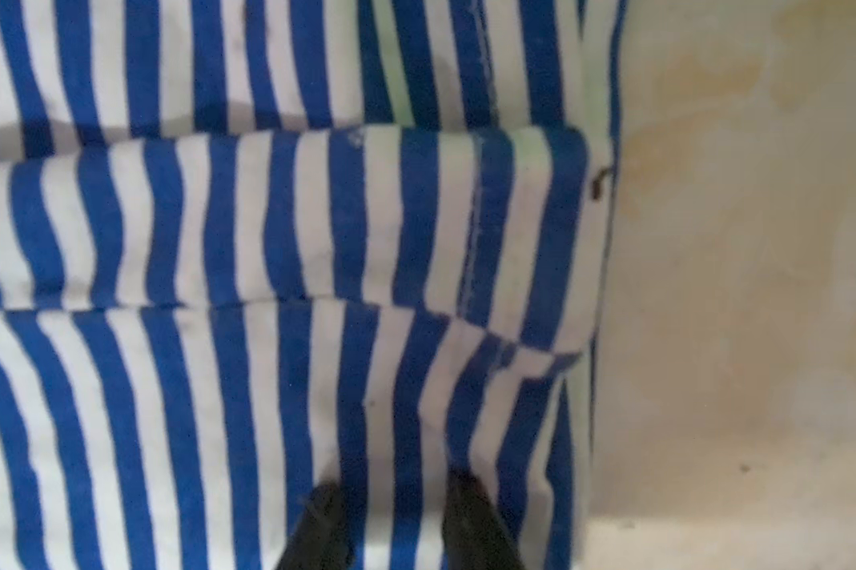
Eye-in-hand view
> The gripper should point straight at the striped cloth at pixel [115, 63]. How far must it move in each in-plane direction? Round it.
Left: 2 inches, up: 3 inches
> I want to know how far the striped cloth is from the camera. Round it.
3 inches
